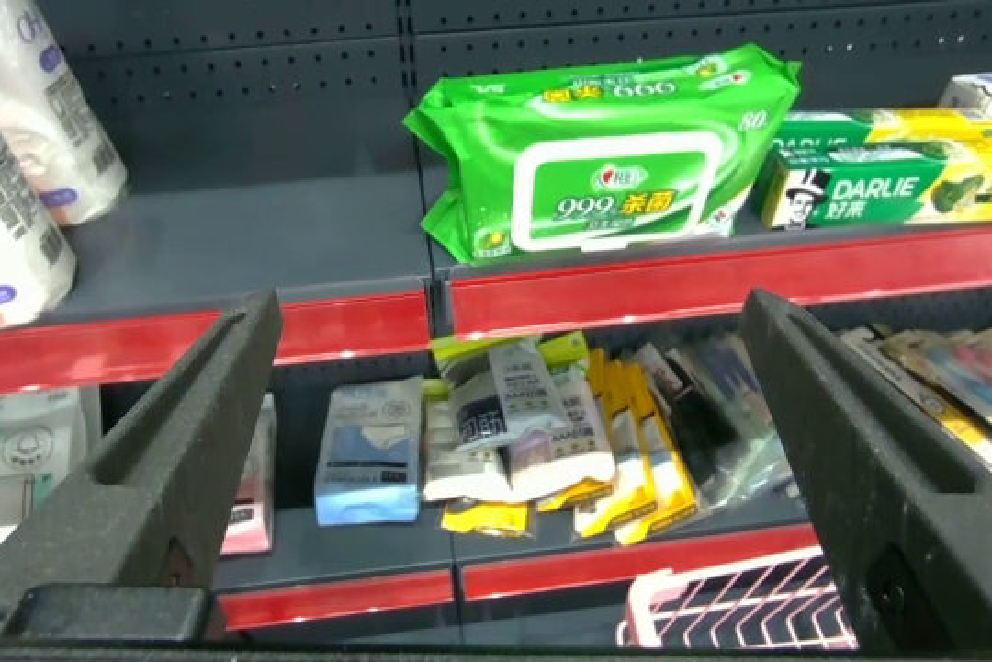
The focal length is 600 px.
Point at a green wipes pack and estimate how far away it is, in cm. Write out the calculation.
Position in the image: (603, 155)
Opposite edges: (451, 173), (772, 137)
Apparent size = sqrt((772 - 451)^2 + (173 - 137)^2) = 323 px
Actual size ≈ 18.8 cm
Depth = focal length * actual size / apparent size = 600 * 18.8 / 323 = 34.9 cm
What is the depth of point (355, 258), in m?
0.40
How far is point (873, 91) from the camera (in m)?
0.59
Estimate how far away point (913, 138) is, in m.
0.40
